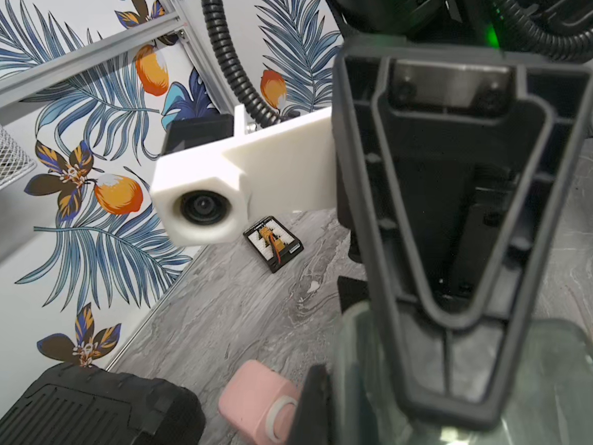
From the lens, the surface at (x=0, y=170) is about 50 cm away.
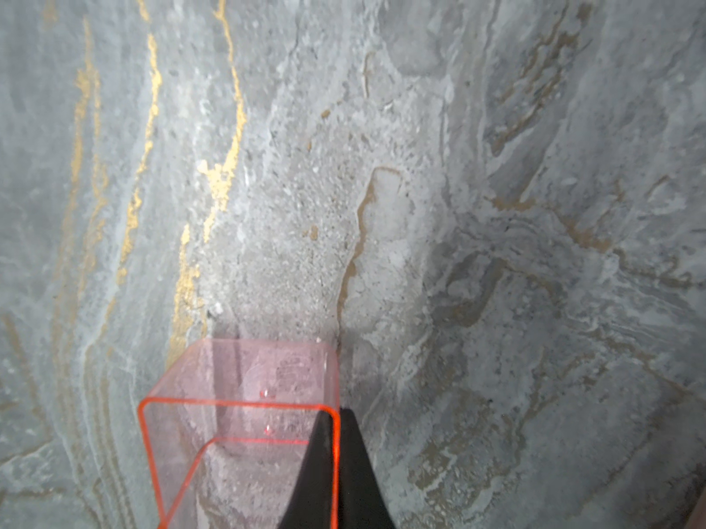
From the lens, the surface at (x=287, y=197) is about 9 cm away.
